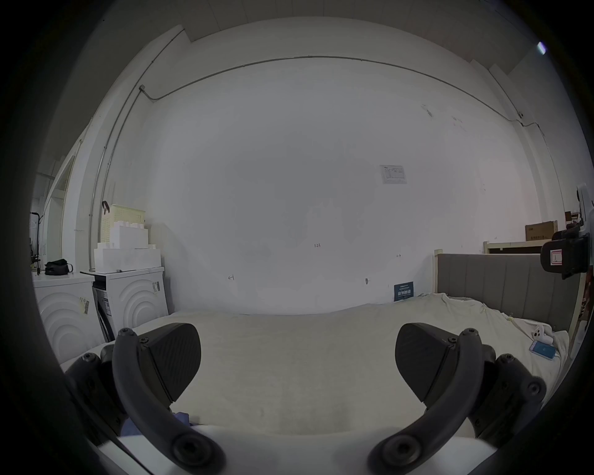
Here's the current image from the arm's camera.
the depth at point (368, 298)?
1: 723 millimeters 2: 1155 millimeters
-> 2
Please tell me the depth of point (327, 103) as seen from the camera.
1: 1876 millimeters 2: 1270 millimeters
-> 2
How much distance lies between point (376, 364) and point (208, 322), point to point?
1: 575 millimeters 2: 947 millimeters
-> 2
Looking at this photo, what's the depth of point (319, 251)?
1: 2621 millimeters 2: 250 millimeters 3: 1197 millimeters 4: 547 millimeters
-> 3
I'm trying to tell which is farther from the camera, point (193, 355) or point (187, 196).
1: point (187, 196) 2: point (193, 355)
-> 1
